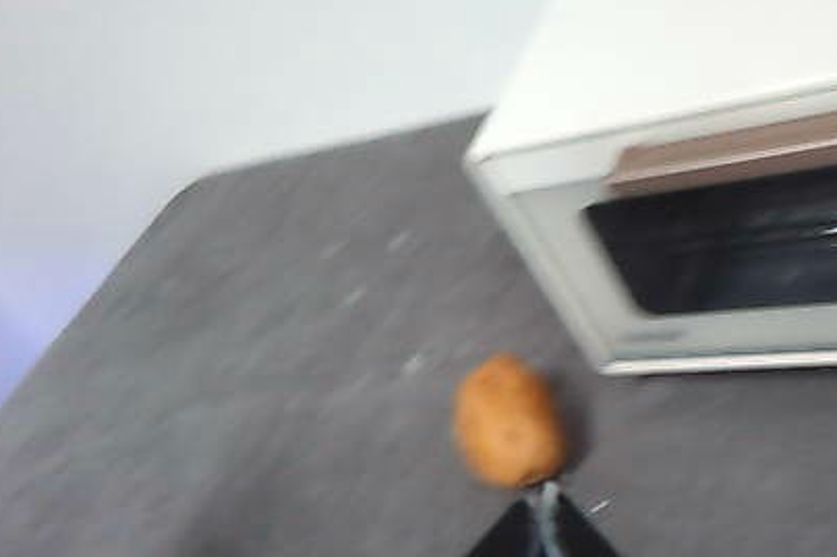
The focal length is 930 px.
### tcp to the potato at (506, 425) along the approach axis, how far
~37.7cm

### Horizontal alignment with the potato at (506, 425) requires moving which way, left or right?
left

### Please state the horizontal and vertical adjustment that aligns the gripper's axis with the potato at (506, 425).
2.4cm left, 17.4cm down

